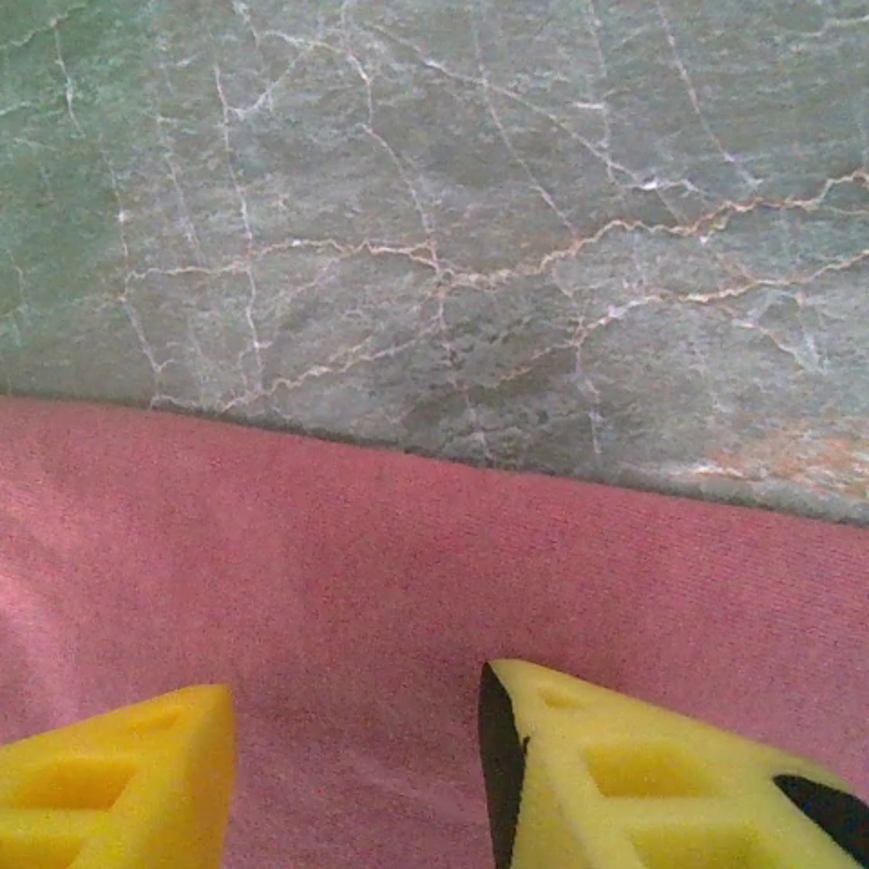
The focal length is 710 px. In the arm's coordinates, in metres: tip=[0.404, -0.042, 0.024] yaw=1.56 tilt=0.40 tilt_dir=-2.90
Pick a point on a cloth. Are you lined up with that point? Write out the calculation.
Cloth: at (22, 569)
Where the gripper would land: (362, 674)
Error right in the picture: about -0.049 m
Error up in the picture: about 0.015 m
Picture right, in the arm's axes = (cos(yaw), sin(yaw)) = (cos(1.56), sin(1.56)) = (0.011, 1.000)
Picture up, in the arm's axes = (-sin(yaw), cos(yaw)) = (-1.000, 0.011)
Move = error right * picture right + error up * picture up = -0.049 * (0.011, 1.000) + 0.015 * (-1.000, 0.011) = (-0.016, -0.049) m
Target = tip + move = (0.404, -0.042) + (-0.016, -0.049) = (0.388, -0.091) m
Length of the move = sqrt((-0.016)^2 + (-0.049)^2) = 0.052 m
Lined up (within 0.02 m)? 0.052 >= 0.02, so no
